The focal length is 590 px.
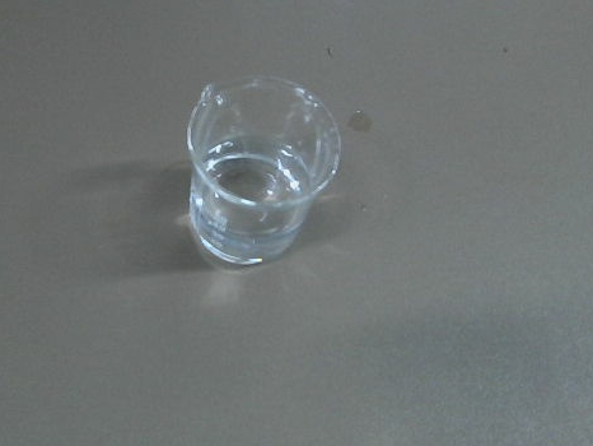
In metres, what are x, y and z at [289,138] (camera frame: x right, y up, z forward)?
(-0.003, 0.038, 0.261)

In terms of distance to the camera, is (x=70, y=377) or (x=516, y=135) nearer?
(x=70, y=377)

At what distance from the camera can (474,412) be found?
0.226m

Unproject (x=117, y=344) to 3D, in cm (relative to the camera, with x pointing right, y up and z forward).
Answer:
(-6.4, -4.4, 21.0)

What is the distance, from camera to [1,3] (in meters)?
0.261

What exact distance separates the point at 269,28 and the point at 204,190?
0.121 m

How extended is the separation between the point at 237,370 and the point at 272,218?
57mm

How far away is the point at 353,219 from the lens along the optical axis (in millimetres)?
250

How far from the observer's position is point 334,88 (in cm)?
27.7

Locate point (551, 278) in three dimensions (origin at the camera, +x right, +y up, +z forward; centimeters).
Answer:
(10.8, -2.3, 25.7)

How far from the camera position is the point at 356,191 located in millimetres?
256

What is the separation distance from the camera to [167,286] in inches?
8.76

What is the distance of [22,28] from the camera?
10.13 inches

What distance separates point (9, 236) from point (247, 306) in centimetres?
9.4

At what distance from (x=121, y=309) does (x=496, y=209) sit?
0.545ft

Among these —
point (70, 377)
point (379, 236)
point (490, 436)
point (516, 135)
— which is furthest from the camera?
point (516, 135)

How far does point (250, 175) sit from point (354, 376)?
9.2cm

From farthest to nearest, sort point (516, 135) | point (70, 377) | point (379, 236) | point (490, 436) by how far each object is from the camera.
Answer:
point (516, 135) > point (379, 236) > point (490, 436) > point (70, 377)

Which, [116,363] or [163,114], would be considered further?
[163,114]

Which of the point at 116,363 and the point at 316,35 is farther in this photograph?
the point at 316,35

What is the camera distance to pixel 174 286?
22.3 centimetres

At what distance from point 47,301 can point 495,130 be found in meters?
0.213

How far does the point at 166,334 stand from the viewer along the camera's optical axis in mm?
215
